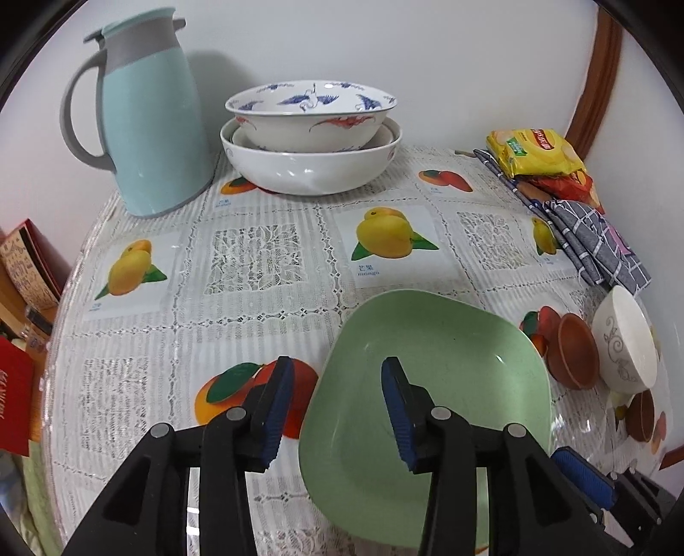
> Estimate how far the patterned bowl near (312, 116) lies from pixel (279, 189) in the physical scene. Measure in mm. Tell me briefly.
Between pixel (279, 189) and the patterned bowl near (312, 116), the distance is 78 millimetres.
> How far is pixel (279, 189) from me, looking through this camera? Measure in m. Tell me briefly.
Seen from the camera, pixel (279, 189) lies at a depth of 0.23 metres.
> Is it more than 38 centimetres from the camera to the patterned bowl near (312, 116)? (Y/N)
N
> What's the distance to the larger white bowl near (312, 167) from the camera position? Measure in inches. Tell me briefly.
In camera coordinates, the larger white bowl near (312, 167) has a depth of 8 inches.
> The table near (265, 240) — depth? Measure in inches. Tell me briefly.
The table near (265, 240) sits 9 inches from the camera.
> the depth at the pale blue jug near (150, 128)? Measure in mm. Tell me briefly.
In this image, the depth of the pale blue jug near (150, 128) is roughly 163 millimetres.
